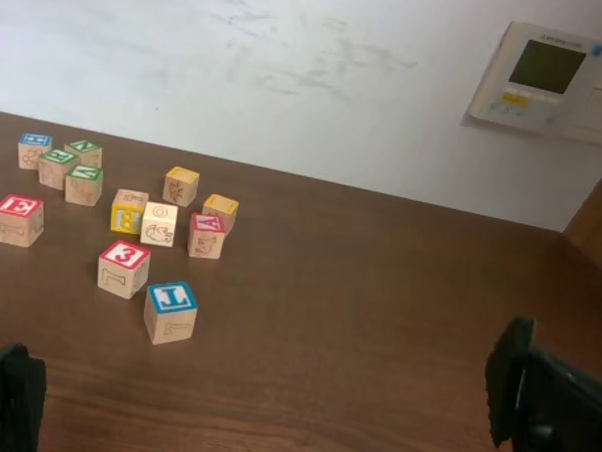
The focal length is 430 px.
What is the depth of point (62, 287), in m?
0.336
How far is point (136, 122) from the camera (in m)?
0.597
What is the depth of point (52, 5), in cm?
52.4
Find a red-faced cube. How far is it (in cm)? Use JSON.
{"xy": [17, 213], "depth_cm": 35.2}
